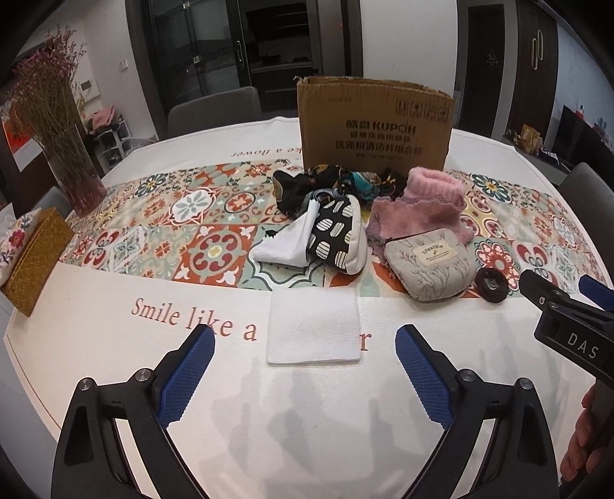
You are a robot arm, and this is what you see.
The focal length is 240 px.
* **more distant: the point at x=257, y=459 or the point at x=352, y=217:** the point at x=352, y=217
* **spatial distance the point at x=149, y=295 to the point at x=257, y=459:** 22.2 cm
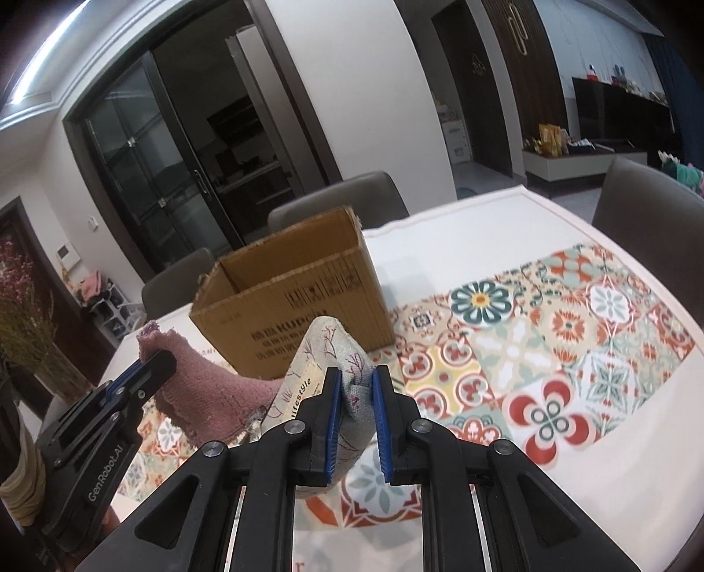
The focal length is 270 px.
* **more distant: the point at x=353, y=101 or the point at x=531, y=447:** the point at x=353, y=101
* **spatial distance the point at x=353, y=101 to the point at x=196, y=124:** 284.0 cm
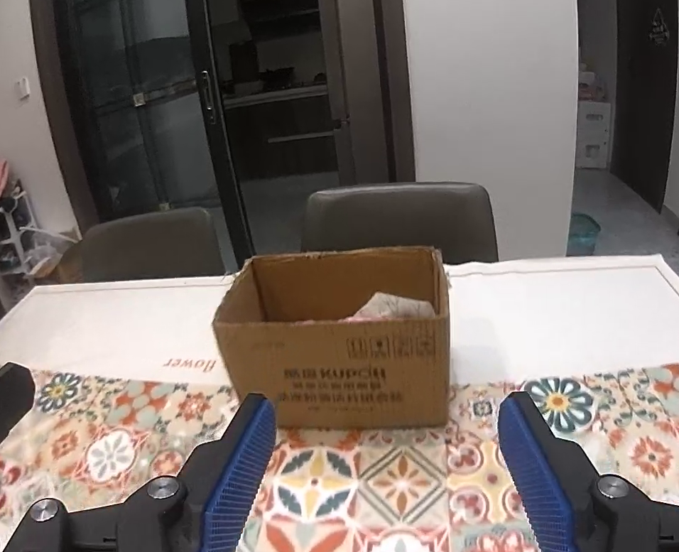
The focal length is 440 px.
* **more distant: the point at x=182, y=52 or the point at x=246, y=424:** the point at x=182, y=52
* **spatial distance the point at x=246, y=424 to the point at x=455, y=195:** 75.9 cm
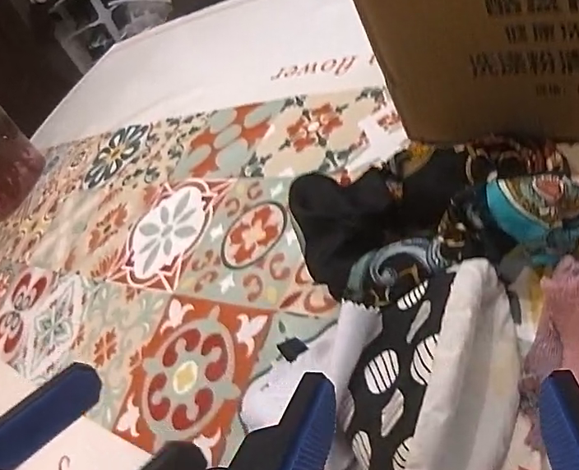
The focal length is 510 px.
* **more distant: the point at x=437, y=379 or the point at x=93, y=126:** the point at x=93, y=126
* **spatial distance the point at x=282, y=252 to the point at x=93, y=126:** 47.3 cm
